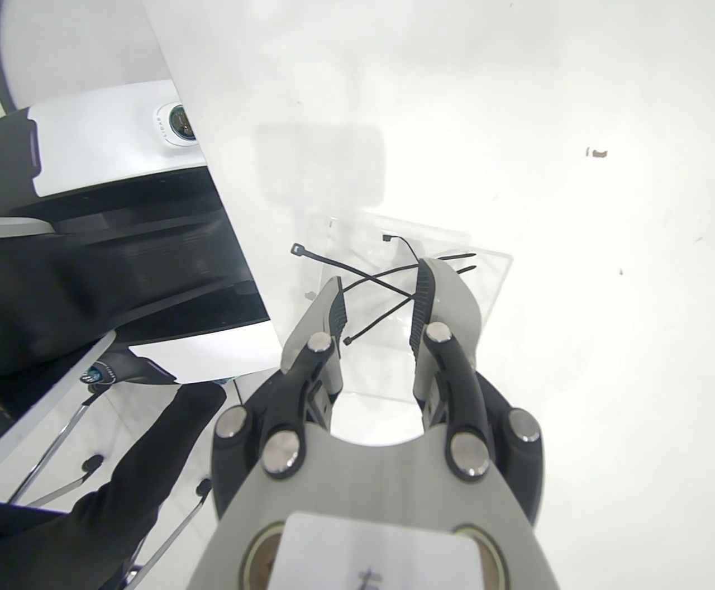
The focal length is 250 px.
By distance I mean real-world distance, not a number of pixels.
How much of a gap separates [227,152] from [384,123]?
8.6 centimetres

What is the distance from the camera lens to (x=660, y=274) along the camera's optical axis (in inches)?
6.33

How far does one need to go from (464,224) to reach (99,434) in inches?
68.33

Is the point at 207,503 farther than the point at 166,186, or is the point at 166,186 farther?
the point at 207,503

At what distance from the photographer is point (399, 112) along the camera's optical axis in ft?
0.425

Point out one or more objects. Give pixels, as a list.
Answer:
- clear shallow plastic tray (491, 262)

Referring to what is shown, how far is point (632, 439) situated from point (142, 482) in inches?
35.34

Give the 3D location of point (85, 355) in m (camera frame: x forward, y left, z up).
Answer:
(0.378, 0.446, -0.121)

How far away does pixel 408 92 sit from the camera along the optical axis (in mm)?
127

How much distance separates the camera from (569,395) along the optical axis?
195 millimetres

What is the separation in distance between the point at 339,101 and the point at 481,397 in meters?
0.145

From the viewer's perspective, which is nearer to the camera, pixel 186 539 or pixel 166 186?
pixel 166 186

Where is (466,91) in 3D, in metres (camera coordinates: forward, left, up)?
(0.127, -0.044, 0.094)

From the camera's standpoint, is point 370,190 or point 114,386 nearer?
point 370,190

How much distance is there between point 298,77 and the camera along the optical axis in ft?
0.406

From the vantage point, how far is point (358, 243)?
0.499 ft

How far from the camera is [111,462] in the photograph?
1.139 metres

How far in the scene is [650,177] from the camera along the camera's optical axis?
141mm
